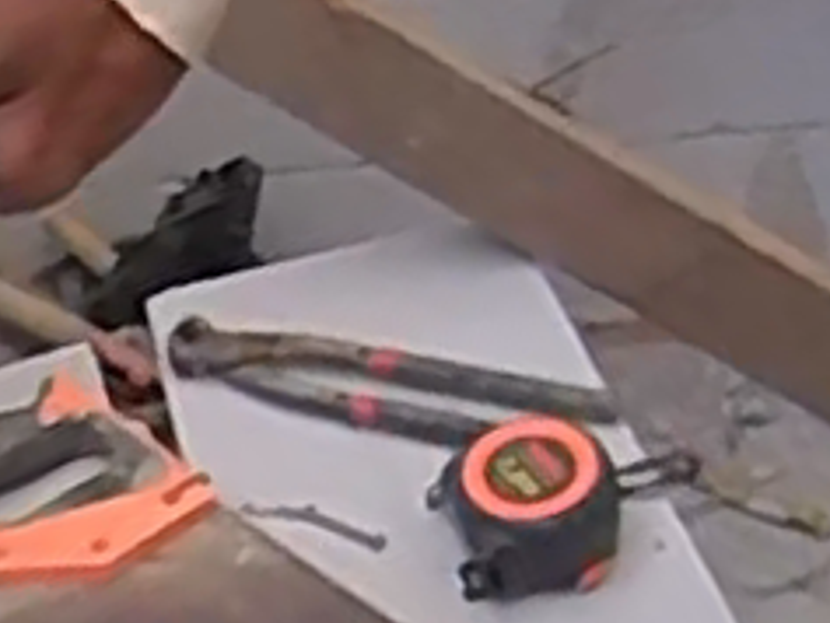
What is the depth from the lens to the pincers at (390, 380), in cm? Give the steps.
Edge pixels: (168, 336), (618, 427)
Physical size across the line of sight ≈ 21.6 cm
Size in the image = √((618 - 168)² + (427 - 336)²) = 459 px
Focal length ≈ 2010 px
Depth = focal length · physical size / size in the image = 2010 · 21.6 / 459 = 94.6 cm
